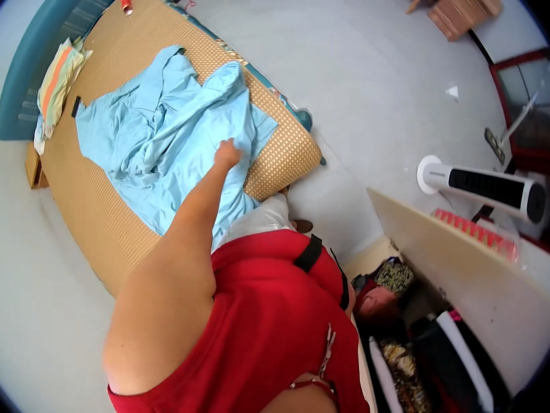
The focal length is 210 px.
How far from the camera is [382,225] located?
4.192 feet

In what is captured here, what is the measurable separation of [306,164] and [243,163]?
0.272m

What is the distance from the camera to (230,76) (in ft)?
2.126

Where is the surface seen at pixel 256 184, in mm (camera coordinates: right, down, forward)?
(-78, -92, 870)

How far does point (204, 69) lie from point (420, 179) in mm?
1433

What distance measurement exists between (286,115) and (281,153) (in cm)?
15.5

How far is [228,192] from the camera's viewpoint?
2.661 feet

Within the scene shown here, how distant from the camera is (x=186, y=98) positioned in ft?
2.471

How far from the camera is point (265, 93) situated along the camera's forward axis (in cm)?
77.0

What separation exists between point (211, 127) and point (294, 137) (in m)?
0.319

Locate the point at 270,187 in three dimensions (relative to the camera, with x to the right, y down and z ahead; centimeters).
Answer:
(-2.1, -8.1, 89.9)

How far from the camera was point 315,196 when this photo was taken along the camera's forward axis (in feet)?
4.420

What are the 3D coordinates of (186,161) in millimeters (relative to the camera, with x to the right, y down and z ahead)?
(-348, -177, 769)

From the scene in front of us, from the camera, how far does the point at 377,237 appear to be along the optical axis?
4.316 ft

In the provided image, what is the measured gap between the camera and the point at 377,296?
1133 millimetres

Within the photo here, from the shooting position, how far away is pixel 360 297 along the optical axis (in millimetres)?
1206

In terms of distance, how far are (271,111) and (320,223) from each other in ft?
2.680
